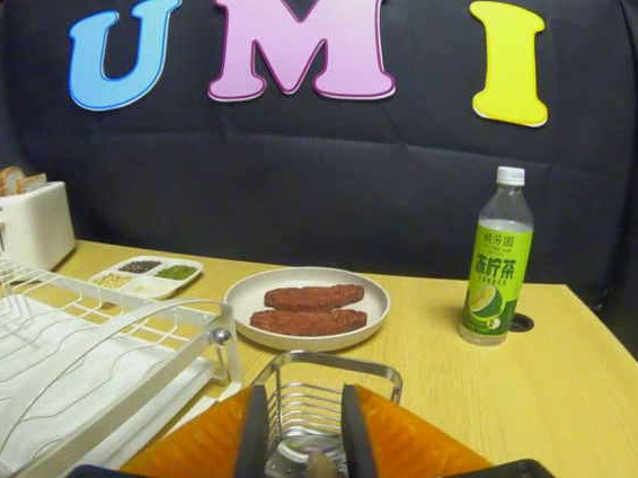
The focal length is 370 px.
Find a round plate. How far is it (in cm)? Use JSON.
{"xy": [286, 277], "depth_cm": 51.0}
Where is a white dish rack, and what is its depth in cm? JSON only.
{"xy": [46, 364], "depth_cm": 28.6}
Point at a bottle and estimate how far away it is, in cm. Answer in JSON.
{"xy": [507, 223], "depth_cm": 31.9}
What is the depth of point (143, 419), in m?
0.234
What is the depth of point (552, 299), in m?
0.443
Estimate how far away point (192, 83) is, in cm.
61.3
